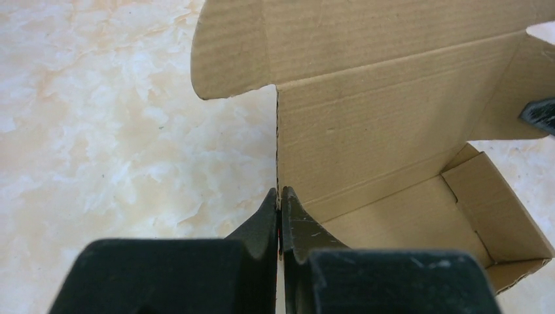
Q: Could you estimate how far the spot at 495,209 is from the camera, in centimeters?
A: Close to 23 centimeters.
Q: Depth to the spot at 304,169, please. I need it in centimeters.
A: Estimated at 17 centimeters.
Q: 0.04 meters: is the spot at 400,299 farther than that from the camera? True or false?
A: false
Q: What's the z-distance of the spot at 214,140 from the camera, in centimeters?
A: 26 centimeters from the camera.
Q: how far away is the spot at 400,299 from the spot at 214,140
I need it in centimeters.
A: That's roughly 25 centimeters.
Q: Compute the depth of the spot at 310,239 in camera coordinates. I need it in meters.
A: Approximately 0.08 meters.
